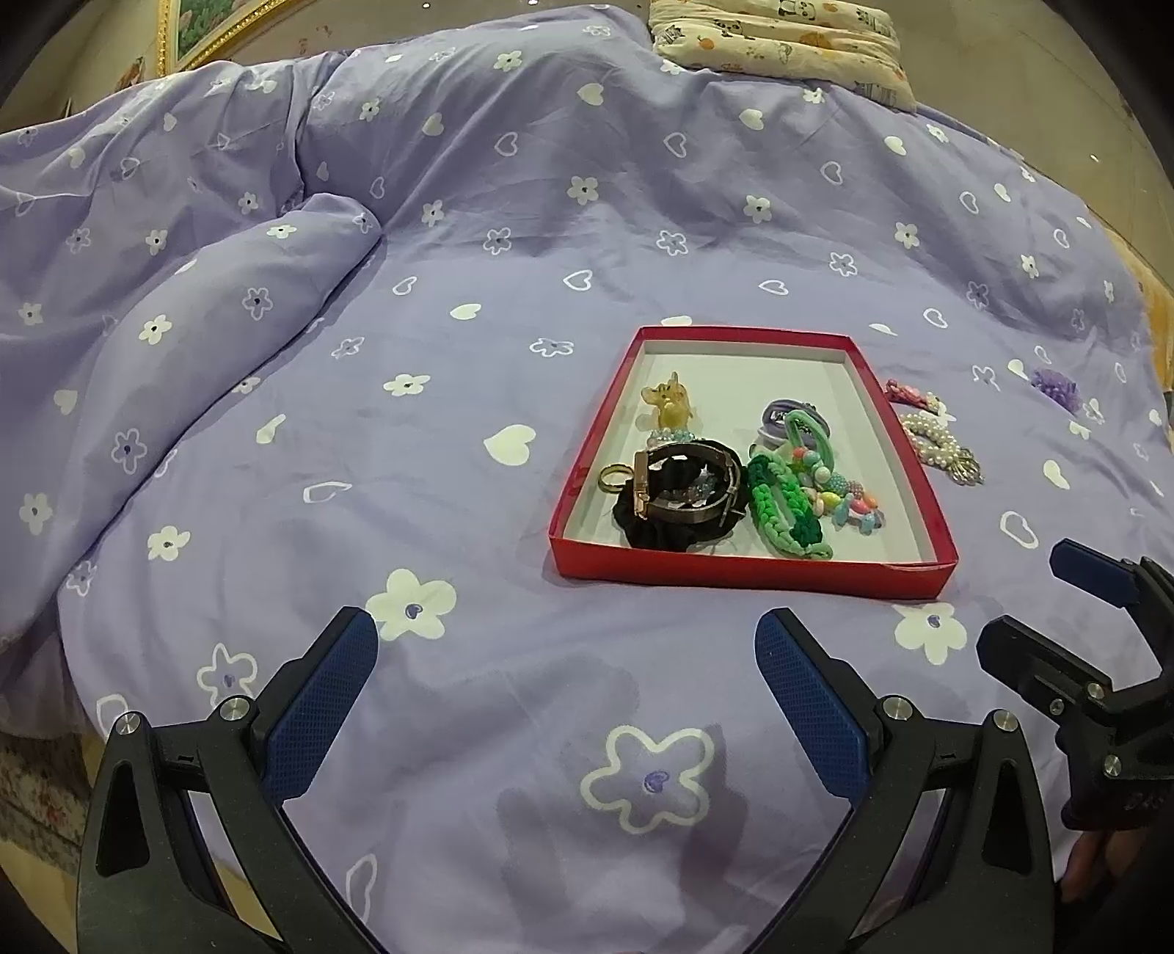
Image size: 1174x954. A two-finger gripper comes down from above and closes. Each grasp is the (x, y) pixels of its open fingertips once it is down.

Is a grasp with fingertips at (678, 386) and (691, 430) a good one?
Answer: Yes

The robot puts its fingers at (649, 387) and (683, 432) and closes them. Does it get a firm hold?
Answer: Yes

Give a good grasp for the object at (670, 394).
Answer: [[628, 404], [703, 413]]

